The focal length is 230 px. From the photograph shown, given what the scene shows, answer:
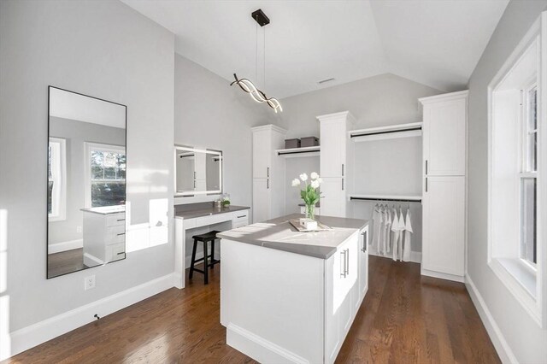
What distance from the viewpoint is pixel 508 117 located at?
6.36 ft

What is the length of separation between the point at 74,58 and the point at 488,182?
3842 millimetres

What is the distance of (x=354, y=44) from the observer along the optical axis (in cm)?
311

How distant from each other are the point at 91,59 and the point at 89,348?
2501 millimetres

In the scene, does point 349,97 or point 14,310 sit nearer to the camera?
point 14,310

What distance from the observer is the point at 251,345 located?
1.70 metres

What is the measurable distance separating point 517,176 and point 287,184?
353cm

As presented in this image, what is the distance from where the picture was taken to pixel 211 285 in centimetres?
292

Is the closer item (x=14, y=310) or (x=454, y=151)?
(x=14, y=310)

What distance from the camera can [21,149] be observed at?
179 centimetres

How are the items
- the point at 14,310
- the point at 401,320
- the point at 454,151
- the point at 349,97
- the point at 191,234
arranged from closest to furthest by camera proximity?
the point at 14,310 → the point at 401,320 → the point at 454,151 → the point at 191,234 → the point at 349,97

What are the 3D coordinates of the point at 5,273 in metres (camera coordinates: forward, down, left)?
(1.70, 0.67, 1.97)

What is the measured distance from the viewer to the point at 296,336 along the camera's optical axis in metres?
1.52

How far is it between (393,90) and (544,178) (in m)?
3.22

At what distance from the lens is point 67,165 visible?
2.04 meters

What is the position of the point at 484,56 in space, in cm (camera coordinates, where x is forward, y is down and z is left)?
(225, -122, -205)

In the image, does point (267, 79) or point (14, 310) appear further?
point (267, 79)

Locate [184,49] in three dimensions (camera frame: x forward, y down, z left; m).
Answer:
(3.23, -1.85, 1.24)

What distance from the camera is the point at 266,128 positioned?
4.54m

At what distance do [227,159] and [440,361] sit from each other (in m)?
3.63

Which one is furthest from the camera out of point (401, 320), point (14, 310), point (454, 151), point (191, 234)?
point (191, 234)

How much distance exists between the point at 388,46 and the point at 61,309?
14.7 feet

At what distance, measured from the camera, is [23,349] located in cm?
177
